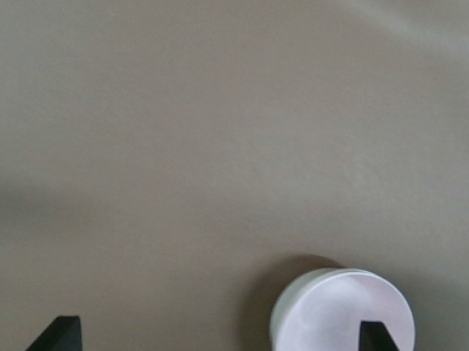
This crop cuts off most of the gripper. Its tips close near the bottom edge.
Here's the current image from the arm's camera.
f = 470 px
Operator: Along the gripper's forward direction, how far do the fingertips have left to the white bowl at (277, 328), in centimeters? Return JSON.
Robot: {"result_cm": 19.5}
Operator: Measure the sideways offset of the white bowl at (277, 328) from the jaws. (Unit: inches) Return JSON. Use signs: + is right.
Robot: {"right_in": 1.2}
